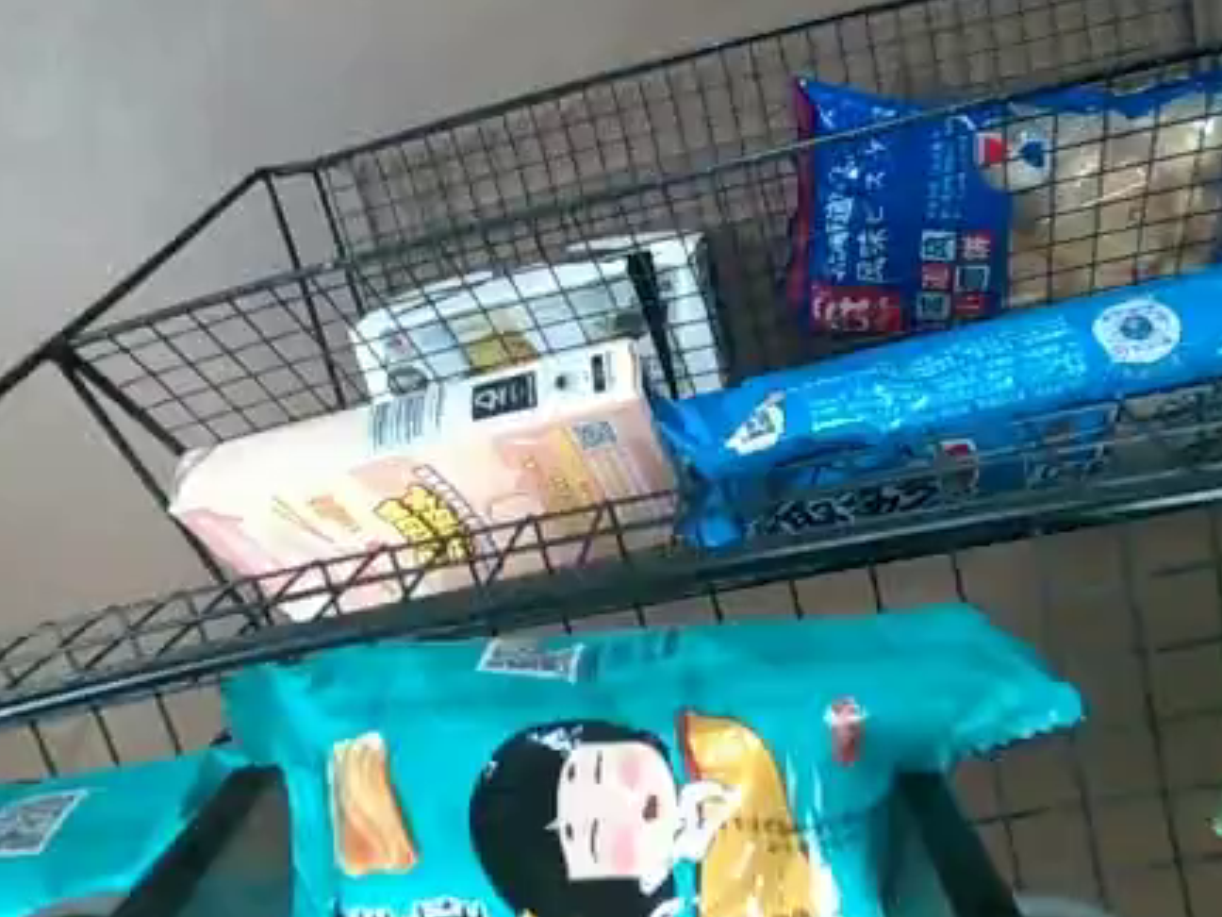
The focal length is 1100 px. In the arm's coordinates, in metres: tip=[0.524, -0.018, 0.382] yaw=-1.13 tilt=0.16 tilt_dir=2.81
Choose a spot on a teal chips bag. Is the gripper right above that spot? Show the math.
Teal chips bag: pixel (652, 810)
Going straight down, the gripper lands at: (594, 787)
Error right in the picture ~ 0.009 m
Error up in the picture ~ 0.003 m
Picture right, in the arm's axes = (cos(yaw), sin(yaw)) = (cos(-1.13), sin(-1.13)) = (0.427, -0.904)
Picture up, in the arm's axes = (-sin(yaw), cos(yaw)) = (0.904, 0.427)
Move = error right * picture right + error up * picture up = 0.009 * (0.427, -0.904) + 0.003 * (0.904, 0.427) = (0.007, -0.007) m
Goal = tip + move = (0.524, -0.018) + (0.007, -0.007) = (0.531, -0.025) m
Distance to move = sqrt(0.007**2 + (-0.007)**2) = 0.010 m
Lined up (within 0.02 m)? 0.010 < 0.02, so yes
